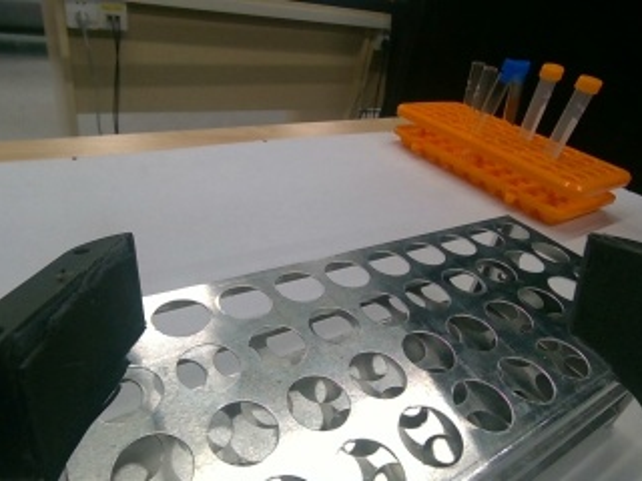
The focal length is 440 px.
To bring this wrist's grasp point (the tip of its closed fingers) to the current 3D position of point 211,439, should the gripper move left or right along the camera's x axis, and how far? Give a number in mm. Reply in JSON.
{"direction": "left", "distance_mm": 35}

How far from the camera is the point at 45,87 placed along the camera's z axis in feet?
8.527

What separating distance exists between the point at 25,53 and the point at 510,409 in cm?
410.8

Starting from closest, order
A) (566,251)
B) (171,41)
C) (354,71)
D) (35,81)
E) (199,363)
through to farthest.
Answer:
(199,363)
(566,251)
(171,41)
(354,71)
(35,81)

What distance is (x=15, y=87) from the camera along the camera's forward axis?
8.241ft

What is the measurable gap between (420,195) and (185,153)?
24.2 cm

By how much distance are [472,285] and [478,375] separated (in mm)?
54

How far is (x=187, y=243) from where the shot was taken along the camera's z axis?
307mm

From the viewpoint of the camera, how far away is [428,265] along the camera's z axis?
0.654 feet

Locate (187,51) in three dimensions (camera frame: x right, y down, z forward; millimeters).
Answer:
(-471, -670, 1520)

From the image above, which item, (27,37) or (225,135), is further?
(27,37)

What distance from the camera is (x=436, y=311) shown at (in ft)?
0.560

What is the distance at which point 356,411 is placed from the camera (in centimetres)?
12.6

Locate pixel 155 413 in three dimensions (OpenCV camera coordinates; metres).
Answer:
(-0.044, 0.046, 0.114)

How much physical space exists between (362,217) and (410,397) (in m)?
0.262

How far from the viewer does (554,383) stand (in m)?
0.150

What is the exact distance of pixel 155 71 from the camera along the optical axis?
1.502 meters

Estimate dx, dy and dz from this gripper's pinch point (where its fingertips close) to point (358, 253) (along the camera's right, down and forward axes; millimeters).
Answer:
(10, 4, 87)

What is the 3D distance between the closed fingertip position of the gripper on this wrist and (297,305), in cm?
5.6

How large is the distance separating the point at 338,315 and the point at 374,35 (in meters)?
1.890

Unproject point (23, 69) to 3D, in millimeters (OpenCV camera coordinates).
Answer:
(-1996, -1150, 2838)

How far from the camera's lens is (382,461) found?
0.115 meters

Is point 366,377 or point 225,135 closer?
point 366,377

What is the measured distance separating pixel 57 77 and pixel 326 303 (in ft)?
5.429

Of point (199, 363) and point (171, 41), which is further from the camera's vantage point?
point (171, 41)

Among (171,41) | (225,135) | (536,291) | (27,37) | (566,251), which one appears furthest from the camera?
(27,37)

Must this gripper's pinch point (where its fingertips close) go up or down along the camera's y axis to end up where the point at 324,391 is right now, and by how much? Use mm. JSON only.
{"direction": "down", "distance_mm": 43}
